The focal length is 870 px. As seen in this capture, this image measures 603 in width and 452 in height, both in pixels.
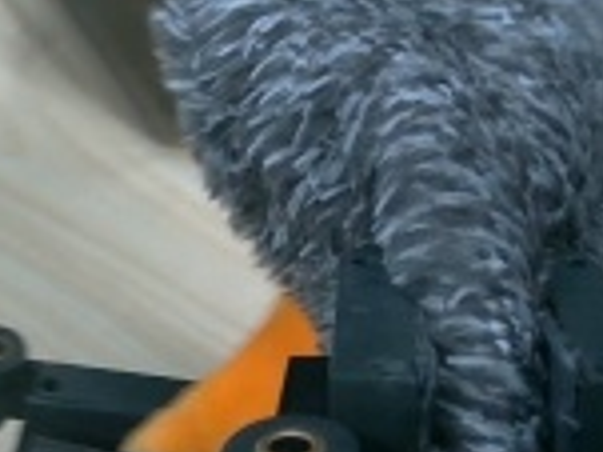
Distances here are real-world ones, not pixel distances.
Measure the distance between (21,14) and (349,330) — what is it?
32.6 cm

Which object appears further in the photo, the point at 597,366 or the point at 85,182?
the point at 85,182

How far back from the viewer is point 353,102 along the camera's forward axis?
0.10 meters

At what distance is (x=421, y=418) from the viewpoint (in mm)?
75

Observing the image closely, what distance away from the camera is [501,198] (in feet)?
0.31

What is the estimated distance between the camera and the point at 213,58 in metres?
0.11

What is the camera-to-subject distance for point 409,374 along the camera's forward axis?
0.245 feet

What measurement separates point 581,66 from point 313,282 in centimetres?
5.1

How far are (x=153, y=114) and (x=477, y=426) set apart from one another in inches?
8.98

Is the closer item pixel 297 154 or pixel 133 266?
pixel 297 154

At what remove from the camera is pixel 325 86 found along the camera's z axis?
0.11 meters

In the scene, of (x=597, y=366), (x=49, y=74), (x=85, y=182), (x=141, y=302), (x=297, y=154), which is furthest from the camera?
(x=49, y=74)

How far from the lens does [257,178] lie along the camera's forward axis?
0.351 feet

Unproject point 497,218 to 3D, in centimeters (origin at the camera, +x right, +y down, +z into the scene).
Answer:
(2.1, -0.1, 9.2)

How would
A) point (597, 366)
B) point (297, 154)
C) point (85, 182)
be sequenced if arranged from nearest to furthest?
point (597, 366)
point (297, 154)
point (85, 182)

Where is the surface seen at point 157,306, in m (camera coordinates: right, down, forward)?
(-0.044, 0.025, 0.278)

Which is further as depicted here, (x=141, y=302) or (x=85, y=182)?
(x=85, y=182)

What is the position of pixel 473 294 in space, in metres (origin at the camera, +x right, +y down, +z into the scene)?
(0.018, 0.007, 0.087)

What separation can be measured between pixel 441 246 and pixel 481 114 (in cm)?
2.0

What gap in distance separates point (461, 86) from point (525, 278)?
0.089ft

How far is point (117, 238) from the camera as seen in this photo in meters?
0.30

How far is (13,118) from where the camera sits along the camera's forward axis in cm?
33.8
